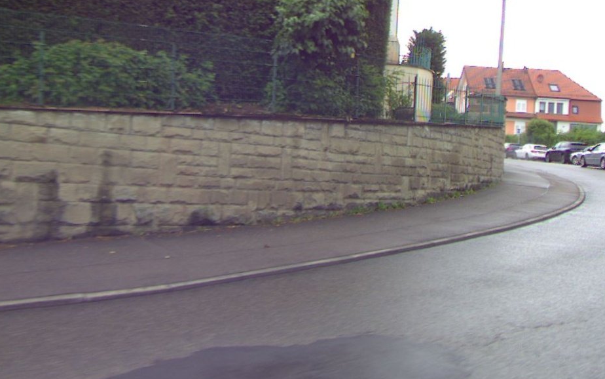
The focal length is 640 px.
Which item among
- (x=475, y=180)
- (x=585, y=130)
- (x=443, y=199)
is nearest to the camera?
(x=443, y=199)

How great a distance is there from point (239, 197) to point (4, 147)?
13.4ft

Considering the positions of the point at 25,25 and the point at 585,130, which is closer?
the point at 25,25

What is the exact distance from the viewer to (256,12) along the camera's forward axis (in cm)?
1202

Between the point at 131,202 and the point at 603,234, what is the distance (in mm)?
7998

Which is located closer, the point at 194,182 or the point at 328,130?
the point at 194,182

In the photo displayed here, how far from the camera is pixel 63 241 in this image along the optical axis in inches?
340

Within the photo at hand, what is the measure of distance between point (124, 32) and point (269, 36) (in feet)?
10.7

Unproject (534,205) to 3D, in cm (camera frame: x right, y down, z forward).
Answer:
(518, 31, 1569)

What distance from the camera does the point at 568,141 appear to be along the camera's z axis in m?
51.9

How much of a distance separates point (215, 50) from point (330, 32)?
7.32 ft

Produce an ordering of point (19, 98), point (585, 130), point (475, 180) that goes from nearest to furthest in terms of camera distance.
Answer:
point (19, 98), point (475, 180), point (585, 130)

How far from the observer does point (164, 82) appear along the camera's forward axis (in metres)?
10.0

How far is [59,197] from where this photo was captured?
870 cm

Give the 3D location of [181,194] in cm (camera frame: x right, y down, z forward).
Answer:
(-192, 8, 1008)

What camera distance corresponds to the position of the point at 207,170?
34.3 feet

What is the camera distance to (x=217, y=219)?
34.9 ft

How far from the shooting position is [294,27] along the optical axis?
37.7ft

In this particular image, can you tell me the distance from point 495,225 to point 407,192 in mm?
2917

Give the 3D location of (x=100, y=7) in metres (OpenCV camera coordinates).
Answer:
(-3.13, -2.71, 9.54)

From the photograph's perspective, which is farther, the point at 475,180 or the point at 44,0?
the point at 475,180

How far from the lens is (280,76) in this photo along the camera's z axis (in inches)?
494

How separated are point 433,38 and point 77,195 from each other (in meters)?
35.5
